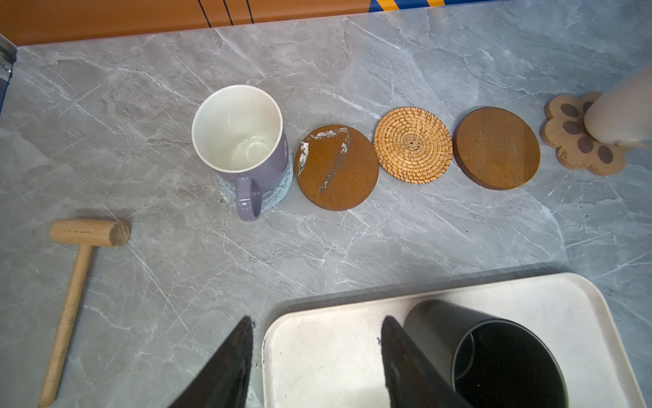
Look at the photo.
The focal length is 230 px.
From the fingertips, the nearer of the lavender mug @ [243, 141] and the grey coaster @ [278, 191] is the grey coaster.
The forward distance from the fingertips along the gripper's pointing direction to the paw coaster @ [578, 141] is 25 cm.
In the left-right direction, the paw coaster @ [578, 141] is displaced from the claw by 35 cm right.
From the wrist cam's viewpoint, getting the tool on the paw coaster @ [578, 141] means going up.
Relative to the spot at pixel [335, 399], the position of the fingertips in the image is higher.
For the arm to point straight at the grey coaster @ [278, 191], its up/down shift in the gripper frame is 3 cm down.
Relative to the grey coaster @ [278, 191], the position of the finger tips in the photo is lower.
